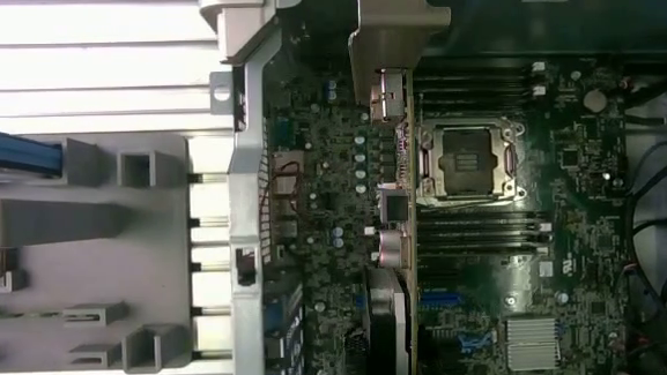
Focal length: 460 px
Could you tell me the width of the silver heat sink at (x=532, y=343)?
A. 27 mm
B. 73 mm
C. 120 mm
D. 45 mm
D.
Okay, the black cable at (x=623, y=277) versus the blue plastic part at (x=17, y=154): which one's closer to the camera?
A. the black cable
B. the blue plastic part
B.
